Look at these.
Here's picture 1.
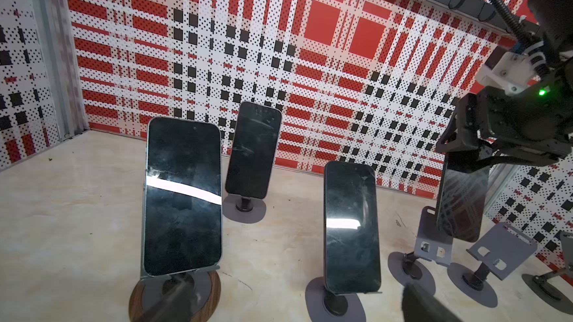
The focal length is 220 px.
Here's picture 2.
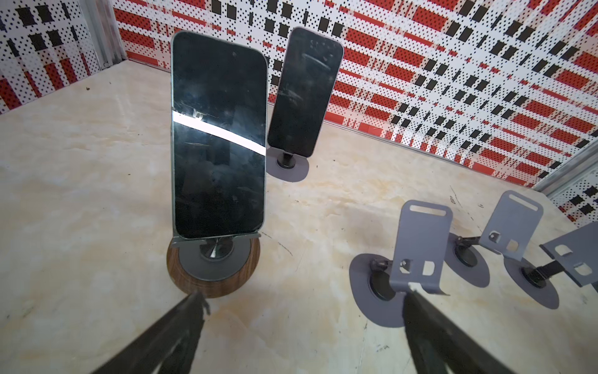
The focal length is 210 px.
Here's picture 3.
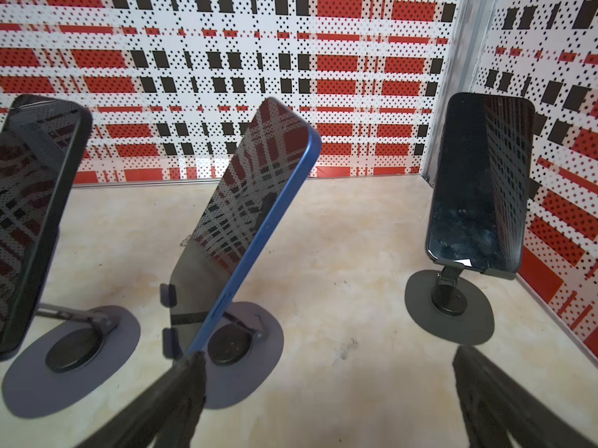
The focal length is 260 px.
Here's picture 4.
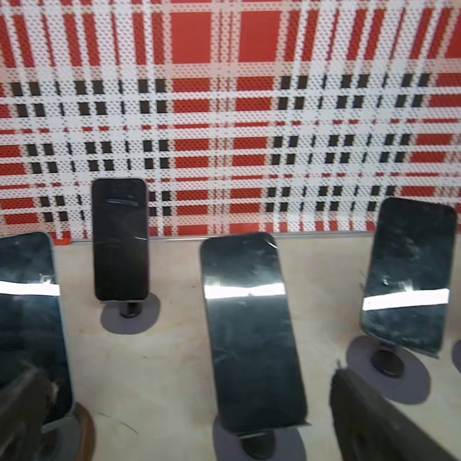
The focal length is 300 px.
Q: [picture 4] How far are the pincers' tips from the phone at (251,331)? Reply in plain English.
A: 17.2 cm.
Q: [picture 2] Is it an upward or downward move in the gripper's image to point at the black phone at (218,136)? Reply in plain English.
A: Needs to go up.
